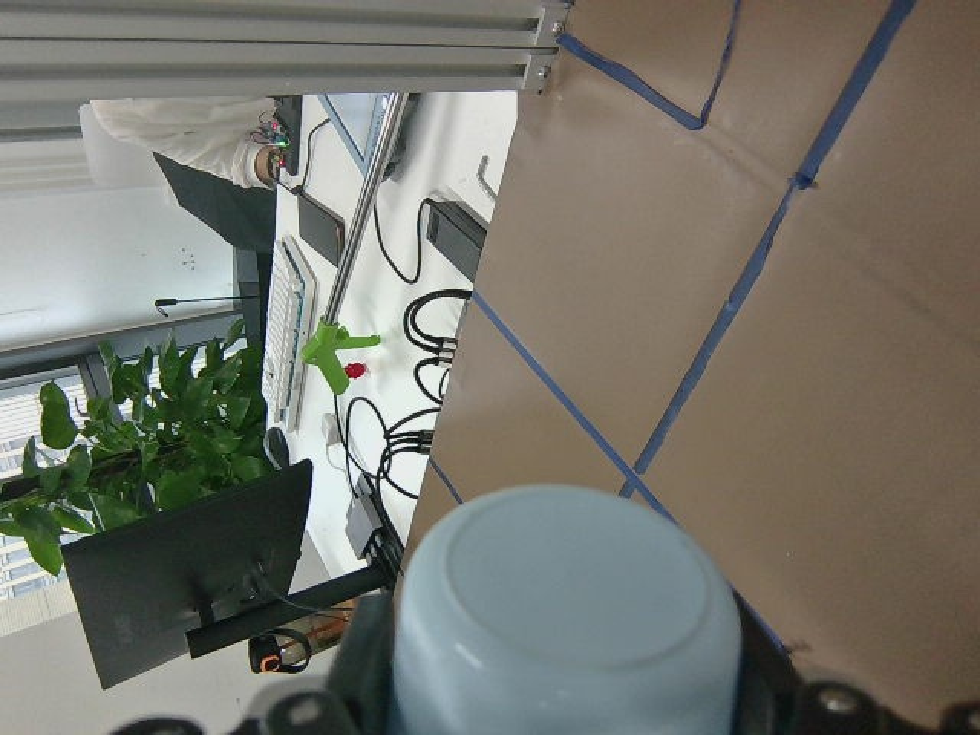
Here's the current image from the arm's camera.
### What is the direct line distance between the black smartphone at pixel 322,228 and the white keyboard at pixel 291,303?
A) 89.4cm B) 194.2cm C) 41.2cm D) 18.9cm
D

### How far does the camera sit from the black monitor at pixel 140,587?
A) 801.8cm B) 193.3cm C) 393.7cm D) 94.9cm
D

